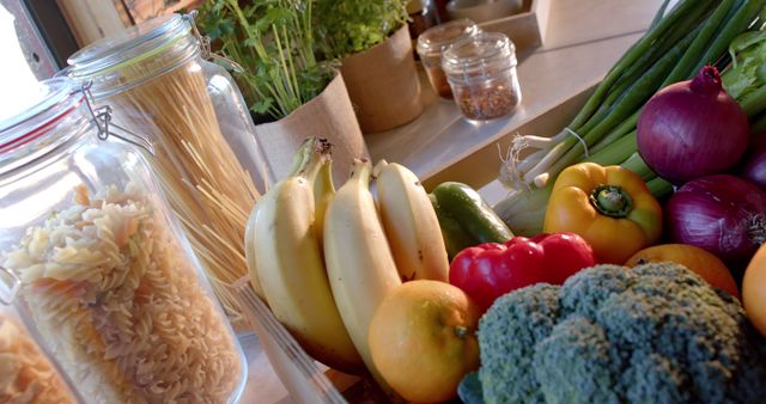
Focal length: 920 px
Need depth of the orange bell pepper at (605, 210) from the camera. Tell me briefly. The depth of the orange bell pepper at (605, 210) is 0.68 m.
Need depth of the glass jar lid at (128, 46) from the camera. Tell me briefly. The depth of the glass jar lid at (128, 46) is 0.76 m.
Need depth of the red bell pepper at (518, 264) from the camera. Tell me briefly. The depth of the red bell pepper at (518, 264) is 0.61 m.
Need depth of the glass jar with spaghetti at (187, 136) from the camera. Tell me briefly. The depth of the glass jar with spaghetti at (187, 136) is 0.79 m.
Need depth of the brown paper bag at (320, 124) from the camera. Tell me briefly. The depth of the brown paper bag at (320, 124) is 1.05 m.
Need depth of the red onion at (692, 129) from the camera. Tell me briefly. The depth of the red onion at (692, 129) is 0.65 m.
